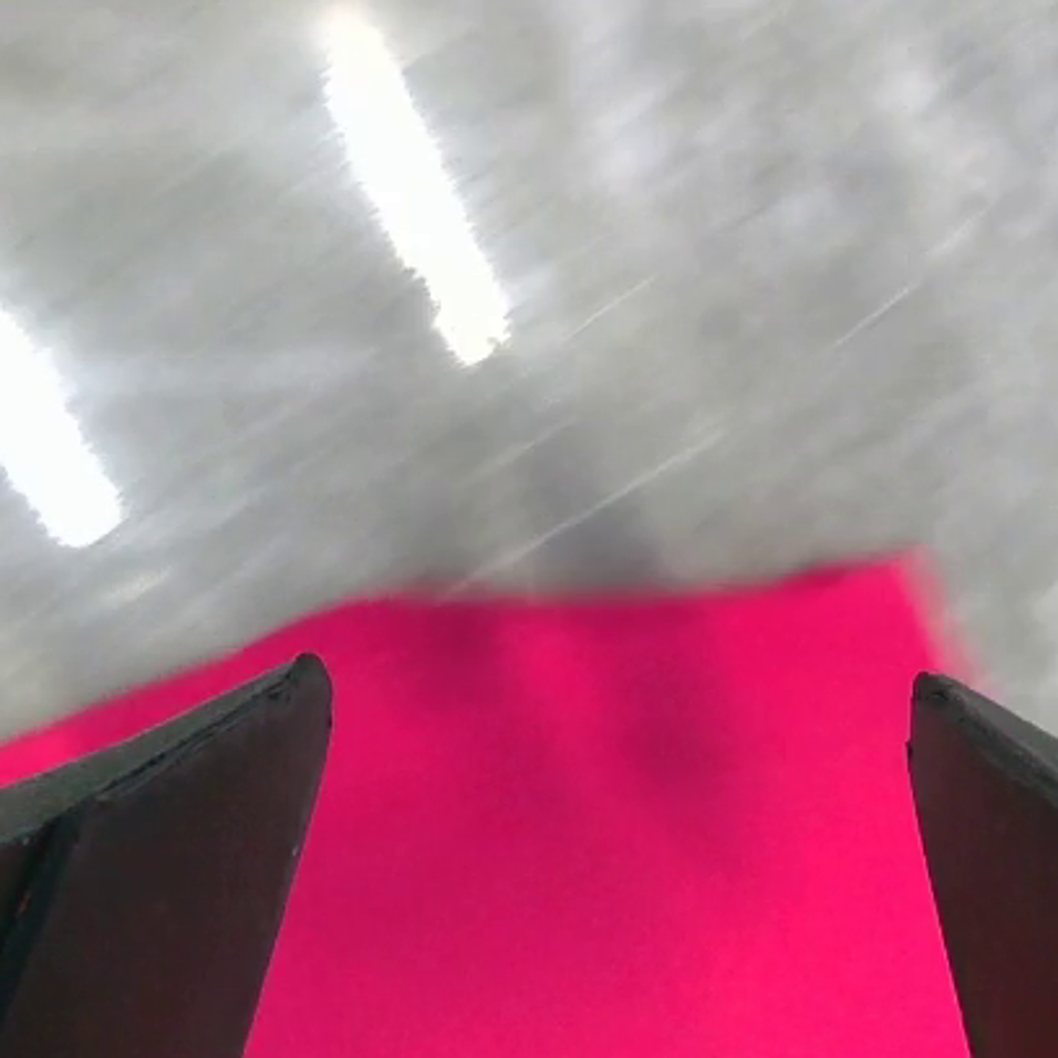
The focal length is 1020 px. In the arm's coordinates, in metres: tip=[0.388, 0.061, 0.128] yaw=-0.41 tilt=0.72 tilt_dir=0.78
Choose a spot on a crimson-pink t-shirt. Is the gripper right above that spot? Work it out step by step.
Crimson-pink t-shirt: pixel (608, 1033)
Where the gripper would land: (491, 545)
Gap right in the picture ≈ 0.029 m
Gap up in the picture ≈ -0.147 m
Picture right, in the arm's axes = (cos(yaw), sin(yaw)) = (cos(-0.41), sin(-0.41)) = (0.917, -0.399)
Picture up, in the arm's axes = (-sin(yaw), cos(yaw)) = (0.399, 0.917)
Move = gap right × picture right + gap up × picture up = 0.029 × (0.917, -0.399) + (-0.147) × (0.399, 0.917) = (-0.032, -0.146) m
Target = tip + move = (0.388, 0.061) + (-0.032, -0.146) = (0.356, -0.085) m
Length of the move = √((-0.032)² + (-0.146)²) = 0.149 m
Lined up (within 0.02 m)? 0.149 ≥ 0.02, so no
